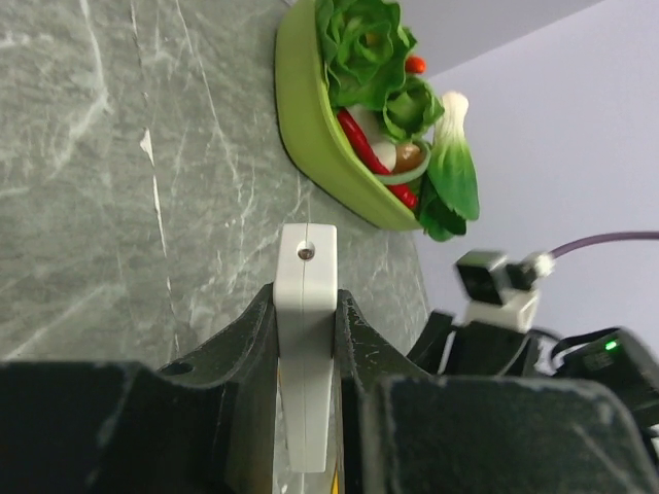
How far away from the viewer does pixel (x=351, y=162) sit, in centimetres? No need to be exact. The camera is 43 centimetres from pixel (x=351, y=162).
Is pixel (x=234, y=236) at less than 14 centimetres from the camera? No
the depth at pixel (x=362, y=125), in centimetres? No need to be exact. Pixel (x=362, y=125) sits about 49 centimetres away.
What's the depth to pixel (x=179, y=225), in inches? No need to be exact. Somewhere near 12 inches.
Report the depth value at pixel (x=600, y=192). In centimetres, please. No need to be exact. It's roughly 68 centimetres from the lens.
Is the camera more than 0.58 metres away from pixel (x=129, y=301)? No
